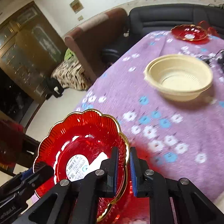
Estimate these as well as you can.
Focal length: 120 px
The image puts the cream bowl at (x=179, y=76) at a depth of 9.4 inches.
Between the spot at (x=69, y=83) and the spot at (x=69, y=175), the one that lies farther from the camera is the spot at (x=69, y=83).
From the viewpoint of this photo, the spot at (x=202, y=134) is 5.8 inches away.
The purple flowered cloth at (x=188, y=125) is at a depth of 6.7 inches.
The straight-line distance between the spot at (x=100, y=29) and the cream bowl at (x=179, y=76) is 48.9 inches.
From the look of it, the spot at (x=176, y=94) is 6.4 inches from the camera.
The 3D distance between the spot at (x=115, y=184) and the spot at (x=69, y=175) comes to 4.9 inches.
